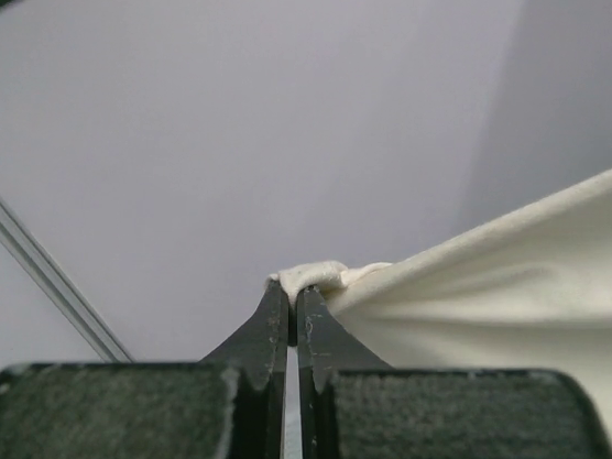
Q: Tell me the distance from the viewpoint to the spot at pixel [68, 303]. I need it in millimetres. Reply in plain English.
A: Roughly 734 millimetres from the viewpoint.
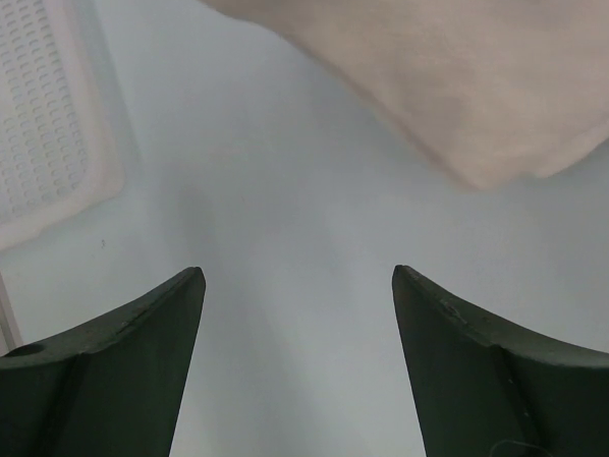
Q: Tell me the distance from the viewpoint to the spot at pixel [374, 124]. I need it in millimetres. Reply in plain English.
A: Roughly 363 millimetres from the viewpoint.
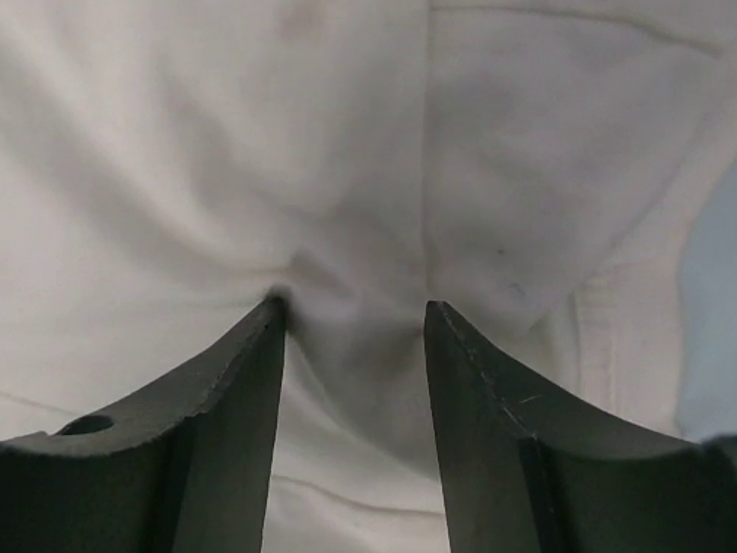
Q: Tell me the distance from the viewpoint to the spot at pixel [165, 270]. I need it in millimetres. Reply in plain English.
A: Roughly 147 millimetres from the viewpoint.
